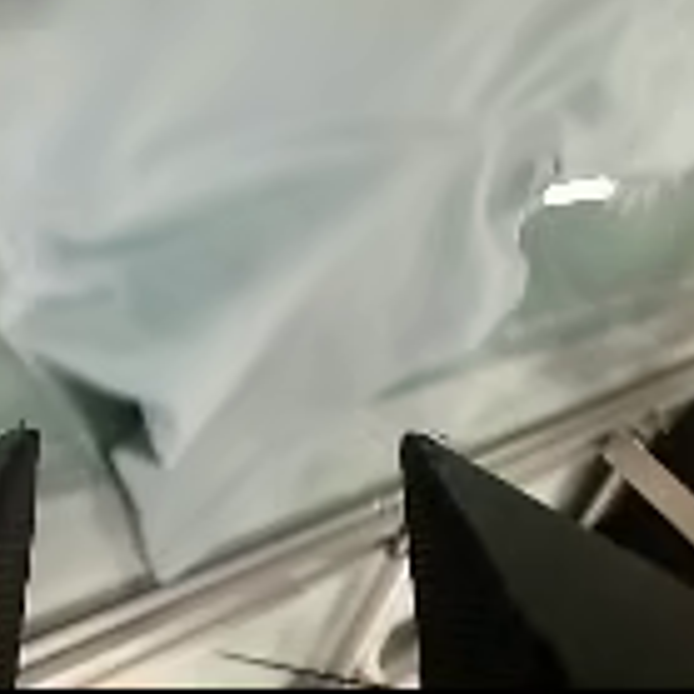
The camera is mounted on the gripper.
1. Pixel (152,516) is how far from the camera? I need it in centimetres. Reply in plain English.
The camera sees pixel (152,516) at a depth of 33.7 centimeters.
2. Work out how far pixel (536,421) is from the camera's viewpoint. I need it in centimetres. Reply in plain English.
From where the picture was taken, pixel (536,421) is about 56.8 centimeters away.
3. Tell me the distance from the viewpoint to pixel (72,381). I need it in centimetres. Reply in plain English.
Pixel (72,381) is at a depth of 28.1 centimeters.
